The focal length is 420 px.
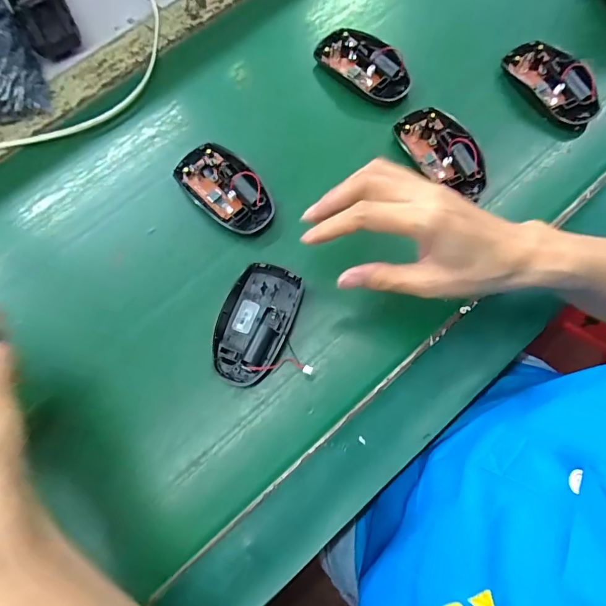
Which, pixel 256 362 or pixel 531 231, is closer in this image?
pixel 531 231

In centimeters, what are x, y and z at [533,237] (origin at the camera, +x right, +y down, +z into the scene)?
(15.4, -4.4, 28.0)

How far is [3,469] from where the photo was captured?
0.239 metres

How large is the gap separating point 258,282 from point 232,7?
33.0 centimetres

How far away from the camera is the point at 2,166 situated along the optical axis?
41.3cm

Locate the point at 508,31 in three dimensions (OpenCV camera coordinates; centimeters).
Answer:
(34.1, -45.1, 69.4)

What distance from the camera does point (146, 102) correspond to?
1.409 ft

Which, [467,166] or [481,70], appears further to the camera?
[481,70]

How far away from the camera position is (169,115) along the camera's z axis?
42.3 cm

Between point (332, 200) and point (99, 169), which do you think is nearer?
point (332, 200)

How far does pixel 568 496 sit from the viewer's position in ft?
0.607

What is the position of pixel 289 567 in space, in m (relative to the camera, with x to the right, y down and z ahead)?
(-0.009, 0.189, 0.299)

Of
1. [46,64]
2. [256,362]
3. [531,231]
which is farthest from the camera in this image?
[46,64]

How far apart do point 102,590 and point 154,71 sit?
1.492 feet

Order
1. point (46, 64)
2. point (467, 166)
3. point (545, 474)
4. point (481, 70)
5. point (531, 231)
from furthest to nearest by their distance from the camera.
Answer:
point (481, 70) → point (46, 64) → point (467, 166) → point (531, 231) → point (545, 474)

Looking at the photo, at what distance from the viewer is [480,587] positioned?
0.181 meters

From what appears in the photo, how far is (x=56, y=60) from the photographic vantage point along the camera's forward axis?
0.453 m

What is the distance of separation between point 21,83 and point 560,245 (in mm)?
507

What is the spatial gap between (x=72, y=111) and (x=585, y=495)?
51.5 centimetres

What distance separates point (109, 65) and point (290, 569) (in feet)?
1.672

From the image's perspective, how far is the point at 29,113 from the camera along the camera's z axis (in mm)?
422

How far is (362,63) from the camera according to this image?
42.9 cm

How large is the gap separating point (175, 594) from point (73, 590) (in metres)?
0.075
